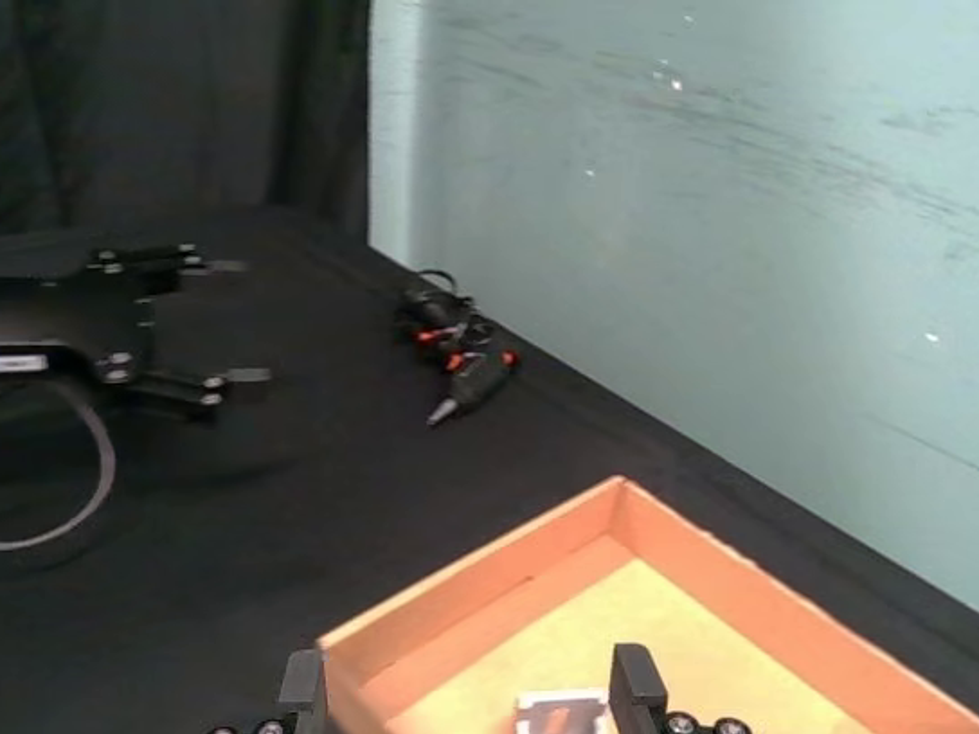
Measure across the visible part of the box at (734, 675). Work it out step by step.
Actual size: about 26.0 cm
Endpoints: (344, 625), (957, 704)
Size in pixels = sqrt((957 - 344)^2 + (704 - 625)^2) = 618 px
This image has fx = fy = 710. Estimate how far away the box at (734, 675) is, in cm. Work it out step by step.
Depth = focal length * actual size / size in pixels = 710 * 26.0 / 618 = 29.9 cm
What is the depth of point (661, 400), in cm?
85.7
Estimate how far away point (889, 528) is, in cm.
68.5
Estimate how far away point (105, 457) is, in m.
0.35
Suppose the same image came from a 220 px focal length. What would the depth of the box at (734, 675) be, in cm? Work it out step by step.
Depth = focal length * actual size / size in pixels = 220 * 26.0 / 618 = 9.3 cm
